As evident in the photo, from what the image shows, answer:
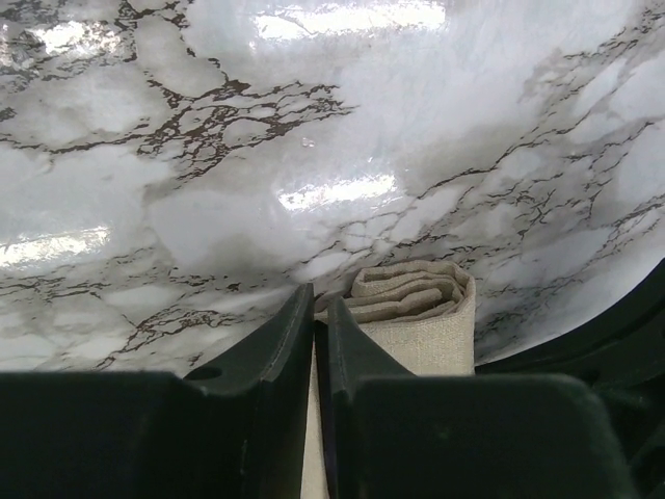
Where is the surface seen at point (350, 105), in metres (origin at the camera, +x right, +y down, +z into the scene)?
(0.005, -0.051, 0.139)

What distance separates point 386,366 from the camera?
0.082 m

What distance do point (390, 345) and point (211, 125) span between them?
100mm

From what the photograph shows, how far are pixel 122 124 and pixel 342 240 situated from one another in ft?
0.279

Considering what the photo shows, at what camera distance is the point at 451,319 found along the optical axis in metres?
0.154

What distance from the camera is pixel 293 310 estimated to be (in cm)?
12.3

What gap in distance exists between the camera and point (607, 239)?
21.5cm

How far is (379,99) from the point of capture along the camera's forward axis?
142 mm

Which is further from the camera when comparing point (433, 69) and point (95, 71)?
point (433, 69)

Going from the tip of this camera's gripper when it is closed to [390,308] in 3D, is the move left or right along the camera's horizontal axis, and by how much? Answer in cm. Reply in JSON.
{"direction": "right", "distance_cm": 2.8}

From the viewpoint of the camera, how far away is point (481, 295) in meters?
0.202

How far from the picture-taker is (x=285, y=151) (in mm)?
139

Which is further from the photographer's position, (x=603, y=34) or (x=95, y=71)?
(x=603, y=34)

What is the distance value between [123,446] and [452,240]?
0.543 feet

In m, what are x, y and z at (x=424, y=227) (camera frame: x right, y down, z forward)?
(0.038, -0.012, 0.172)

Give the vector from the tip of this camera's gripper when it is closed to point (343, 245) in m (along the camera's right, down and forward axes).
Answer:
(0.010, -0.022, 0.014)

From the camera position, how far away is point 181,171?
131 mm

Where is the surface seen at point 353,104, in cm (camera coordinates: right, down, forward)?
(0.6, -5.1, 13.9)

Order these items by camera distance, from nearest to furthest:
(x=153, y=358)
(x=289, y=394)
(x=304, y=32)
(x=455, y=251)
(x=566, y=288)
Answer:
(x=289, y=394), (x=304, y=32), (x=153, y=358), (x=455, y=251), (x=566, y=288)

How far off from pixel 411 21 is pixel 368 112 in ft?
0.105

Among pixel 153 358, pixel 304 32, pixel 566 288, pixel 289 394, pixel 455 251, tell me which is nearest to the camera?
pixel 289 394

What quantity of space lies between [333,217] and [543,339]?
0.160 meters

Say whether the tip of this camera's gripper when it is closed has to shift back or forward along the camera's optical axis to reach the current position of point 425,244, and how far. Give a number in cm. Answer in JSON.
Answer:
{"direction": "forward", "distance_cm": 2.7}

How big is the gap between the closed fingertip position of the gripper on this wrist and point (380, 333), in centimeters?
2.6

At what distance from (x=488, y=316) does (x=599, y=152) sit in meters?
0.093

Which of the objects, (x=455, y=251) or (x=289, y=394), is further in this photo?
(x=455, y=251)

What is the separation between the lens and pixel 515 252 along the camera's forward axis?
0.197 metres
